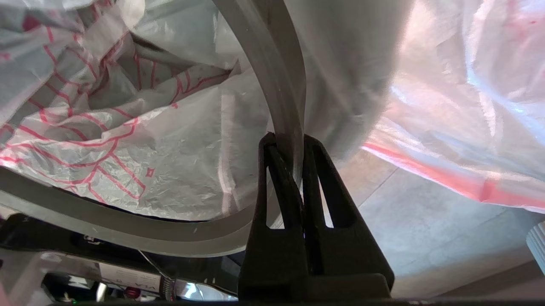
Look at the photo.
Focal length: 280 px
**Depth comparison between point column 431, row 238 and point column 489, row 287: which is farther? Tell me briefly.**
That's point column 489, row 287.

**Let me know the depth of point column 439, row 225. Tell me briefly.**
I'd say 26.0 inches.

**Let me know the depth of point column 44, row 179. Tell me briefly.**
I'd estimate 8.1 inches.

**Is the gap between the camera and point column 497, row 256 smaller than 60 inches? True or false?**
true

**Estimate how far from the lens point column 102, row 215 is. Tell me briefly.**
Close to 8.5 inches.

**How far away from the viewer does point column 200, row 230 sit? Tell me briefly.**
Point column 200, row 230 sits about 7.9 inches away.

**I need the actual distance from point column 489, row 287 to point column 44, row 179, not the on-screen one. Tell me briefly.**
Around 46.7 inches, point to point.

